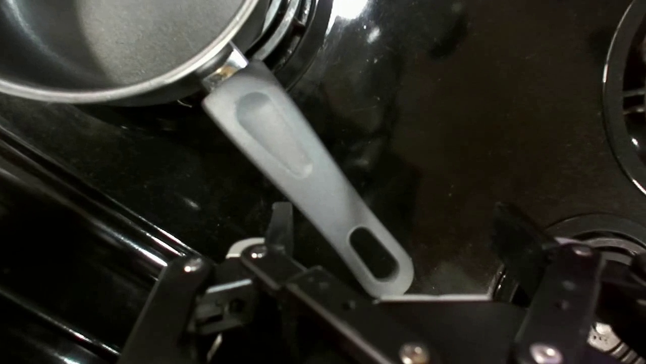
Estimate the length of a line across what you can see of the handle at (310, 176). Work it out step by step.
Physical span ~ 15.3 cm
Edges: (227, 79), (406, 290)
Span in the image = sqrt((406 - 227)**2 + (290 - 79)**2) = 277 px
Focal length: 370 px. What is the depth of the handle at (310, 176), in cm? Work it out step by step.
Depth = focal length * physical span / span in the image = 370 * 15.3 / 277 = 20.4 cm
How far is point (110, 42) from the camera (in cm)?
24.8
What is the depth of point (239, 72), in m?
0.197
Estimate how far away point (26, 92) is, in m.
0.163
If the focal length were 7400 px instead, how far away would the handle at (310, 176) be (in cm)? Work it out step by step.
Depth = focal length * physical span / span in the image = 7400 * 15.3 / 277 = 408.7 cm
